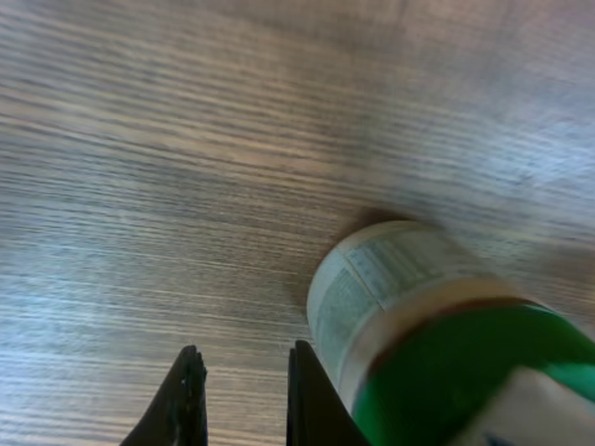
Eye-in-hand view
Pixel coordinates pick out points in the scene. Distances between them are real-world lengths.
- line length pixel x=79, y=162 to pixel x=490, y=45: 0.147 meters.
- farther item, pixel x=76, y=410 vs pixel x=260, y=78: Pixel x=76, y=410.
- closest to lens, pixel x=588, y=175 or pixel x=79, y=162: Pixel x=79, y=162.
